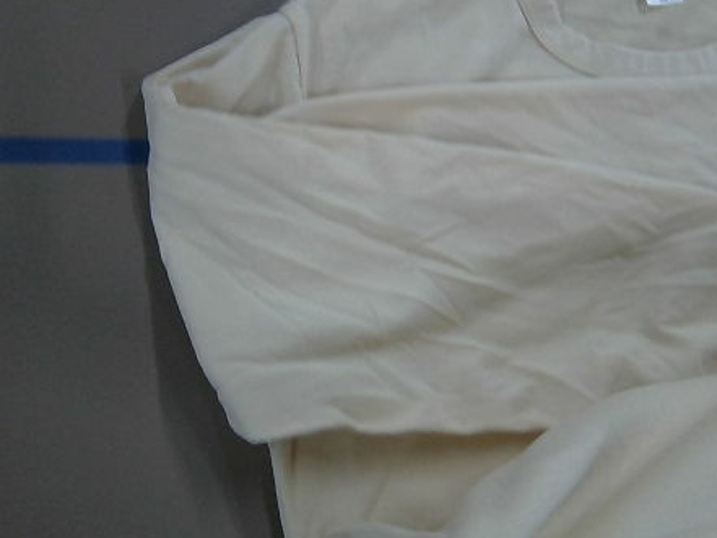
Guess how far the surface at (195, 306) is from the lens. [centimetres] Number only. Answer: 29
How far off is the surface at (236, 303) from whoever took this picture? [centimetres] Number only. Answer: 30
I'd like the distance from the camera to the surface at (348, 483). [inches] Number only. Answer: 12
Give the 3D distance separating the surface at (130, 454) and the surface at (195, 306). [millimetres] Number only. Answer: 59
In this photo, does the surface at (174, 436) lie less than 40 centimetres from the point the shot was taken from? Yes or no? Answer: Yes.
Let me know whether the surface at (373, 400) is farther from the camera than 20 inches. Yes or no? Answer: No.
